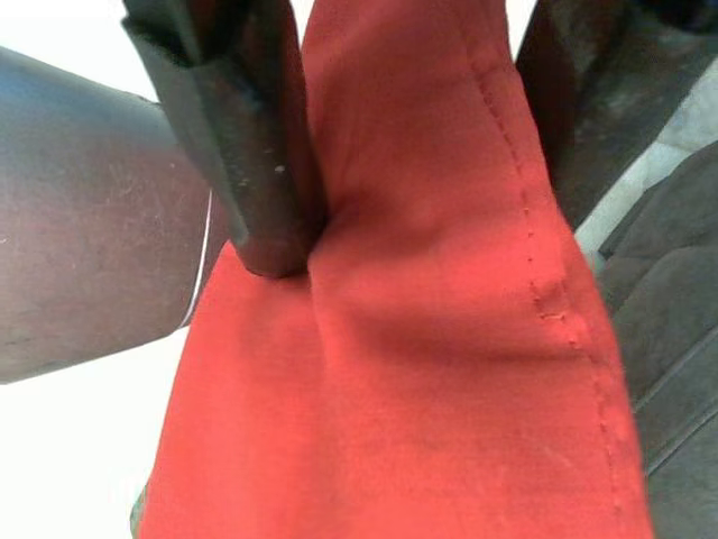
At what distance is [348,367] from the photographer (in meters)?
0.066

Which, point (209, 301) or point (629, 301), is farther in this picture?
point (629, 301)

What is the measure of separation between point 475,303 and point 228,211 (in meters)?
0.037

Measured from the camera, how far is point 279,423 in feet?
0.245

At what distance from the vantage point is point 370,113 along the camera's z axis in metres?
0.077

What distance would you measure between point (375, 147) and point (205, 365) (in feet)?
0.195

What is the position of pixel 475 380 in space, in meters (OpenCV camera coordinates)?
(0.015, 0.014, 0.060)

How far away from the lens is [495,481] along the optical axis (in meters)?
0.055

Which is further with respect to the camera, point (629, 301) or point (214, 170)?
point (629, 301)

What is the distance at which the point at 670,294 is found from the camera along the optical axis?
1.278 ft

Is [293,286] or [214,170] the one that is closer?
[214,170]

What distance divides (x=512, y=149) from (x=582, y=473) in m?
0.043

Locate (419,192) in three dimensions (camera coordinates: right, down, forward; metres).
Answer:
(0.009, -0.012, 0.066)

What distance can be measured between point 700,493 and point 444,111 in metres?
0.341

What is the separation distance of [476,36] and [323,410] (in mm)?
61

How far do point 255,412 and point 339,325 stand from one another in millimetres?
26

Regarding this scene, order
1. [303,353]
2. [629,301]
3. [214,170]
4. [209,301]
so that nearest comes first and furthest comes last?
[214,170] < [303,353] < [209,301] < [629,301]

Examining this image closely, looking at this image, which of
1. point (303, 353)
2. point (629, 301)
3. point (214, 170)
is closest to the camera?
point (214, 170)

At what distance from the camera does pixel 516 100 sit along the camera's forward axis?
0.062m

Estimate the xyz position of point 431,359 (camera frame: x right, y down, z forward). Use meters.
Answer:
(0.010, 0.012, 0.062)

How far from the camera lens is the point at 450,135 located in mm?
65

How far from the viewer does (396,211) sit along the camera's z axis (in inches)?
2.68

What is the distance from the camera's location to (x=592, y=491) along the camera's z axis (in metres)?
0.053
